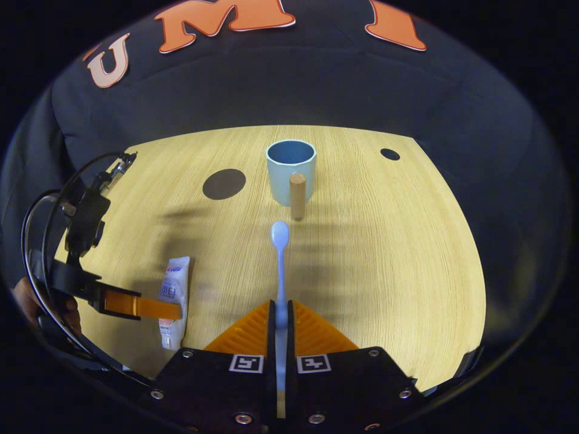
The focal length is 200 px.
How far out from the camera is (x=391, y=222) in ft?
1.004

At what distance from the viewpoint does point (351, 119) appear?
479 mm

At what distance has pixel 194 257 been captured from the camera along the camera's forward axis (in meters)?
0.277

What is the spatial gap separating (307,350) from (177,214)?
356 mm

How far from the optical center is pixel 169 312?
0.181 meters

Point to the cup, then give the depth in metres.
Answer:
(290,171), 0.271 metres

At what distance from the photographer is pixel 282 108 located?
470 mm

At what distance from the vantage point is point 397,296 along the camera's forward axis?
0.224 metres

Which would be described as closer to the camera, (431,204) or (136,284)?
(136,284)

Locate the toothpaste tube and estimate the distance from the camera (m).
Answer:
(174, 296), 0.211 m

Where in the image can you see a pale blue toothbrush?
(281, 264)

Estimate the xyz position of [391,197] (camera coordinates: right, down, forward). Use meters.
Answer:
(0.201, -0.046, 0.344)

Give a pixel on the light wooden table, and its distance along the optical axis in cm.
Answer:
(384, 252), 27.1 cm

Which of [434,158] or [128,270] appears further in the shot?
[434,158]

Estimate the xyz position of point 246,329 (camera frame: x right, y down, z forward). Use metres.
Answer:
(-0.024, 0.076, 0.095)

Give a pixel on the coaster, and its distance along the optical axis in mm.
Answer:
(223, 183), 385 mm

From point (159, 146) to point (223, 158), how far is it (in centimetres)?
32.9

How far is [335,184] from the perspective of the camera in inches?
14.55

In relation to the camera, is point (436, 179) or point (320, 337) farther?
point (436, 179)

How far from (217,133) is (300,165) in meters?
0.424

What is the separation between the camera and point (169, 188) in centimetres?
38.6

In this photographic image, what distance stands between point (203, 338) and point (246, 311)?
0.078 meters
